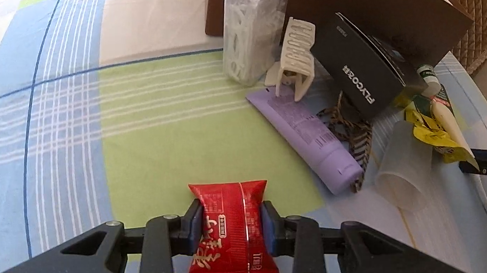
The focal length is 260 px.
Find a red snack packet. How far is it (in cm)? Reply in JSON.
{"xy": [230, 228], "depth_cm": 13.9}
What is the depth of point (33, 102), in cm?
19.2
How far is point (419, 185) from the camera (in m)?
0.17
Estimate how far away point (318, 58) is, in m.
0.21
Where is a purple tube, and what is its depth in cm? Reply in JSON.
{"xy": [306, 133], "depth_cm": 19.2}
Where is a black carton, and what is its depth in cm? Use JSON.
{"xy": [362, 73], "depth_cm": 17.7}
